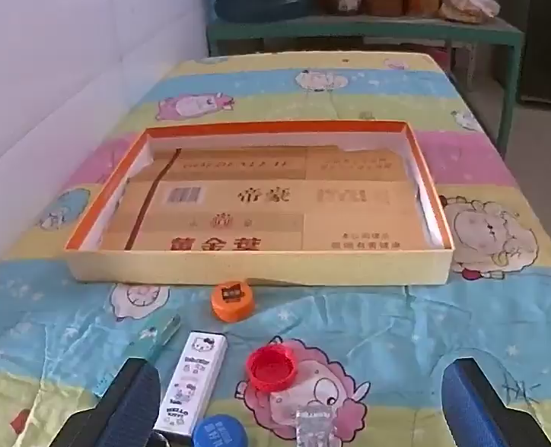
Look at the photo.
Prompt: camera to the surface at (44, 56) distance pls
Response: Close to 47.0 centimetres.

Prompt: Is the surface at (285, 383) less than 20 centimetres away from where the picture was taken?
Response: Nope.

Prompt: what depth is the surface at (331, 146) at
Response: It's 51.9 centimetres away.

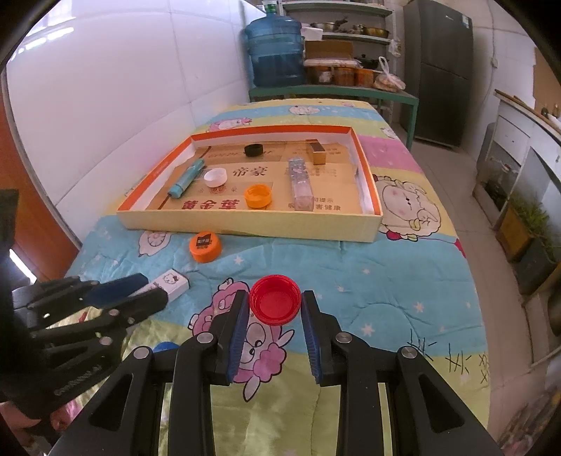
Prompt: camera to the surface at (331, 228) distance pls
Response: Close to 18.3 centimetres.

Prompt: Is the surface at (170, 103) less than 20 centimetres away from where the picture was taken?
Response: Nope.

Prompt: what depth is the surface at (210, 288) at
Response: It's 17.3 centimetres away.

